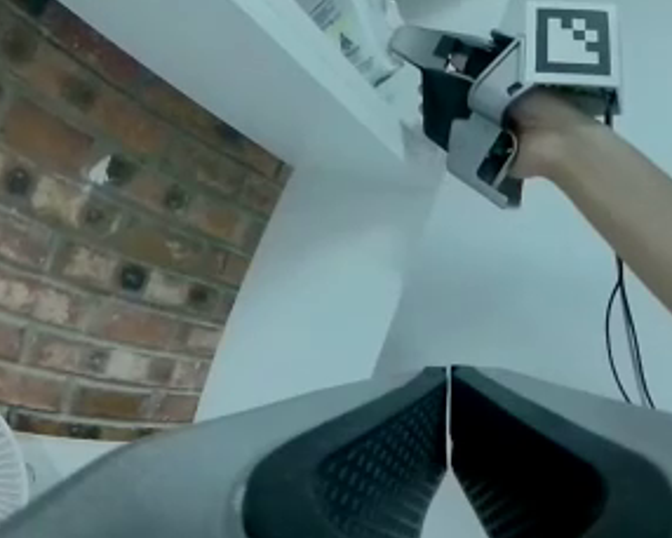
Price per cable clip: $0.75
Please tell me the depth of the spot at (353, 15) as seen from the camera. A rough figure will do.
Approximately 26cm
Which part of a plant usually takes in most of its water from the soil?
The roots take in most of a plant's water from the soil.
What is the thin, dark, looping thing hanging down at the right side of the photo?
It looks like a cable.
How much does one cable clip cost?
$0.75 per clip.
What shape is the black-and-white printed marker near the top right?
Roughly square.
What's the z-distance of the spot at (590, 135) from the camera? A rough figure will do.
Approximately 18cm
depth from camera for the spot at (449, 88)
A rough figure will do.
Approximately 25cm
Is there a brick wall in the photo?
Yes, there is a brick wall on the left side.
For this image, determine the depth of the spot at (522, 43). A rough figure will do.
Approximately 18cm
